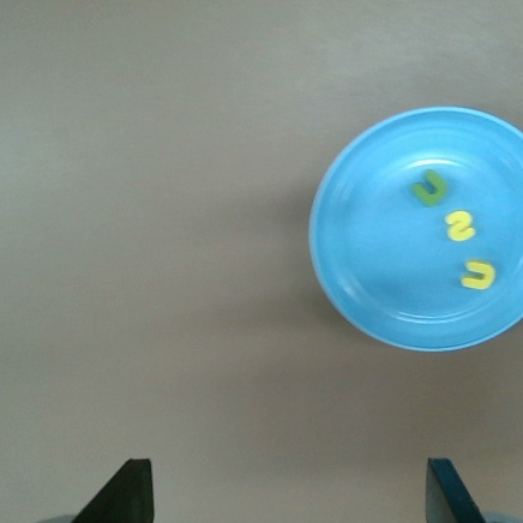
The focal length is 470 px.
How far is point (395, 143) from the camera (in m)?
0.355
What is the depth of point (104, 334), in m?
0.462
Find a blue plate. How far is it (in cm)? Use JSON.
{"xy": [438, 228], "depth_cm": 37.6}
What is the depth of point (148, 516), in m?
0.148
